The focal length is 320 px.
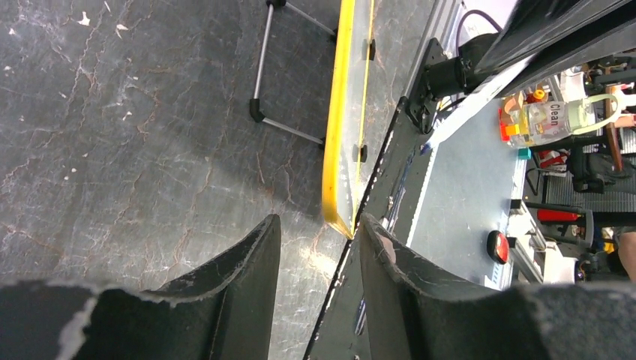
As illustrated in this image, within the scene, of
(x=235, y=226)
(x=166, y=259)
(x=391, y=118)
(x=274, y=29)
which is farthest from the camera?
(x=391, y=118)

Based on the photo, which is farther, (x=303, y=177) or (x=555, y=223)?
(x=555, y=223)

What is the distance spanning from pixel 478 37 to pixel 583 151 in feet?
13.11

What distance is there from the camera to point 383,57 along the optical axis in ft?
1.71

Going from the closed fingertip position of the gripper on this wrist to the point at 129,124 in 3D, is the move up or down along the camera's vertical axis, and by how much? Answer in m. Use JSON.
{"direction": "up", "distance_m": 0.066}

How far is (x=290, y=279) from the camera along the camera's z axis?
0.36 m

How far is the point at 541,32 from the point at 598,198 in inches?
171.88

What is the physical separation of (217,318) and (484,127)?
0.84m

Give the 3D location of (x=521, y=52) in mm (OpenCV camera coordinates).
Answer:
(105, -68, 170)

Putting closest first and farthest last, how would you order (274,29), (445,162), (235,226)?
(235,226) → (274,29) → (445,162)

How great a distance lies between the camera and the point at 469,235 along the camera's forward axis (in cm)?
67.4

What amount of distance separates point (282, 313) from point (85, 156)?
0.787ft

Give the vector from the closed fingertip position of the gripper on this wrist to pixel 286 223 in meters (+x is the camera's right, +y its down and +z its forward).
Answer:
(-0.040, 0.030, 0.218)

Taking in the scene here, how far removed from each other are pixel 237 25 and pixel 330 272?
0.30m

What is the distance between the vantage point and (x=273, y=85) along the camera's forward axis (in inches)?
14.50

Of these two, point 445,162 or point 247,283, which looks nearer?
point 247,283

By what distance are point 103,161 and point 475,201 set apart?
2.248 ft

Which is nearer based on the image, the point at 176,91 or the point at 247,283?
the point at 247,283

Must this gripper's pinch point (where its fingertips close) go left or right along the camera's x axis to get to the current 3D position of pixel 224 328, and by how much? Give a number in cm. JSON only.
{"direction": "left", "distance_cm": 1.7}

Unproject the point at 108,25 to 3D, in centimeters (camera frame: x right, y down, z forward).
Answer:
(-17.5, -12.7, 26.2)

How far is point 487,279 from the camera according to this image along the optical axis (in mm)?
716

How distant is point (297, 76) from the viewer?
1.287ft

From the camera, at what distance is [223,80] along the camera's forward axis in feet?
1.07

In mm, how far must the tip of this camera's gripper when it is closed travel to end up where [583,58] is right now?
161

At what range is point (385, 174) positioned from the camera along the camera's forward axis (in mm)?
499

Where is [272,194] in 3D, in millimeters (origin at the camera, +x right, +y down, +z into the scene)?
(-56, 15, 357)

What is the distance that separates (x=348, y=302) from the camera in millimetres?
423
